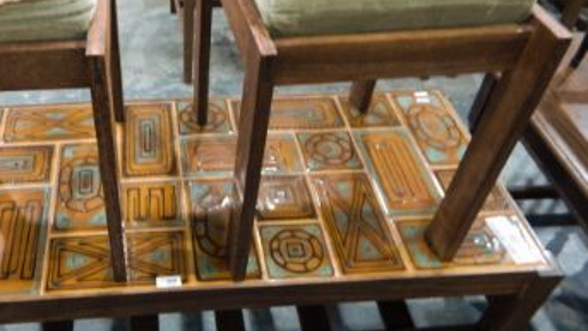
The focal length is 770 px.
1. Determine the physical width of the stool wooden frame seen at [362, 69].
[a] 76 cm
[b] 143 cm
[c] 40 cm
c
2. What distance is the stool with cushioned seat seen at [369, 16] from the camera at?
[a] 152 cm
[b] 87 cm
b
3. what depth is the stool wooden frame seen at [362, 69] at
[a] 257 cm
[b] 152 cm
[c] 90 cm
c
